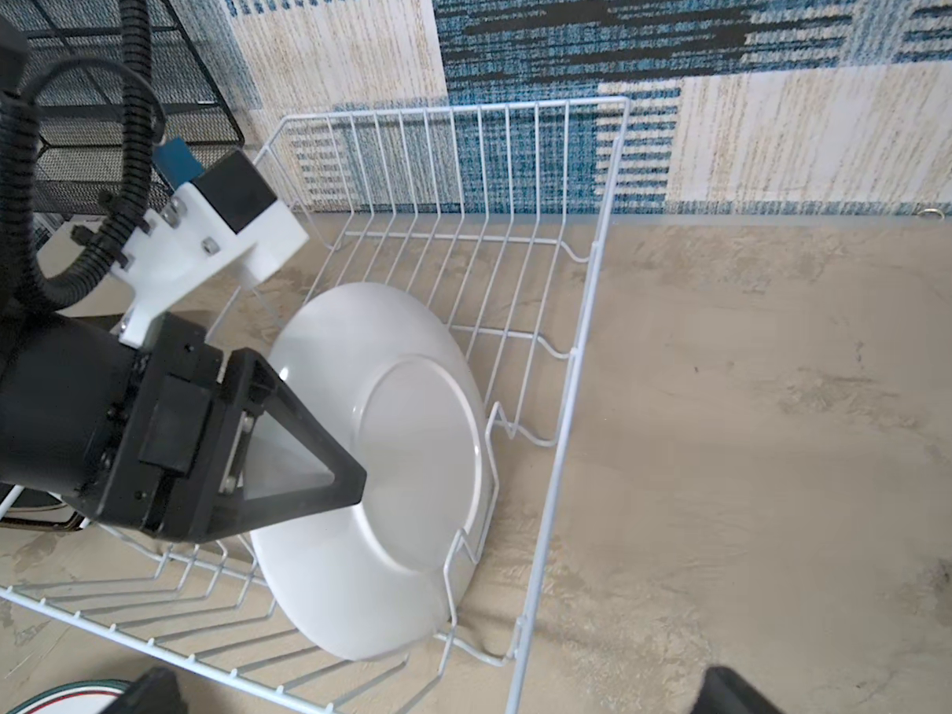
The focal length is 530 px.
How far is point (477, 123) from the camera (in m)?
0.527
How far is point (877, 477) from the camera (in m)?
0.341
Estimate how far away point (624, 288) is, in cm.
47.2
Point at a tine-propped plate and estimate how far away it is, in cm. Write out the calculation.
Location: (411, 443)
Edges: (355, 660), (395, 288)
Apparent size = sqrt((395 - 355)^2 + (660 - 288)^2) = 374 px
True size ≈ 18.8 cm
Distance from the camera = focal length * true size / apparent size = 530 * 18.8 / 374 = 26.6 cm
